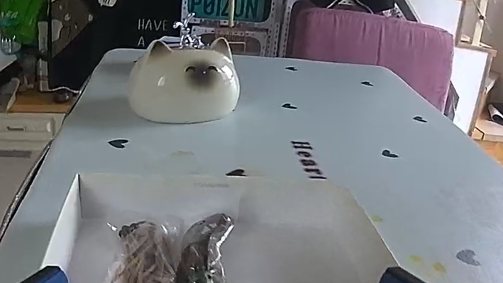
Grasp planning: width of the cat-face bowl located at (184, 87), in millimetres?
113 millimetres, roughly.
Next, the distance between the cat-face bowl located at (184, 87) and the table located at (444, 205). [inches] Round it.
Just about 16 inches.
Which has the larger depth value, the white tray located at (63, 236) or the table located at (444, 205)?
I think the table.
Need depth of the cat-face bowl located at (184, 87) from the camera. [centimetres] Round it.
Estimated at 68 centimetres.
